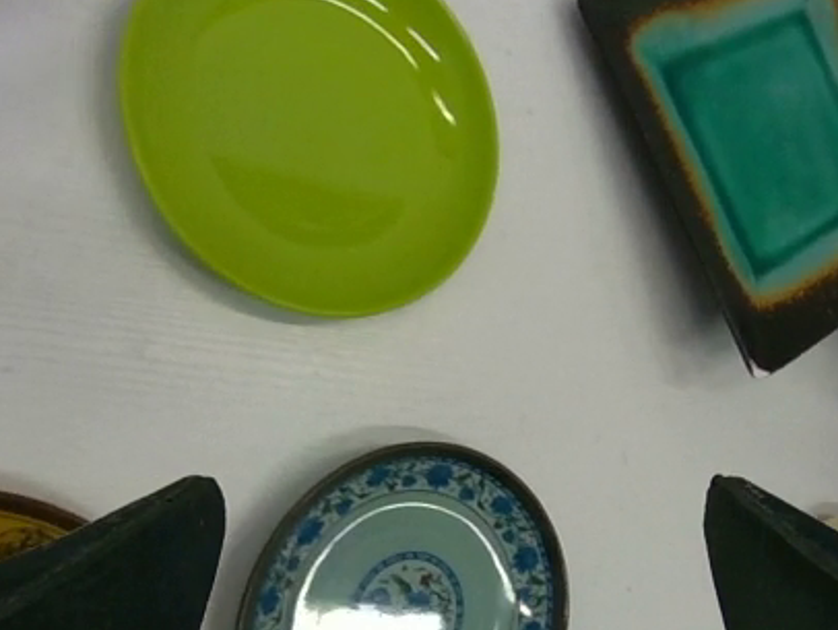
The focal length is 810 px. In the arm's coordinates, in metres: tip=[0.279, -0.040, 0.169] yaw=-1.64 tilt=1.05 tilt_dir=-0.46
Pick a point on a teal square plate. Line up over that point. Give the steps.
Teal square plate: at (750, 52)
Spot straight below the gripper: (217, 470)
Error right in the picture: about 0.260 m
Error up in the picture: about 0.211 m
Picture right, in the arm's axes = (cos(yaw), sin(yaw)) = (cos(-1.64), sin(-1.64)) = (-0.069, -0.998)
Picture up, in the arm's axes = (-sin(yaw), cos(yaw)) = (0.998, -0.069)
Move = error right * picture right + error up * picture up = 0.260 * (-0.069, -0.998) + 0.211 * (0.998, -0.069) = (0.193, -0.274) m
Target = tip + move = (0.279, -0.040) + (0.193, -0.274) = (0.472, -0.314) m
Distance to move = sqrt(0.193^2 + (-0.274)^2) = 0.335 m
Lined up to begin with (within 0.02 m)? 0.335 >= 0.02, so no
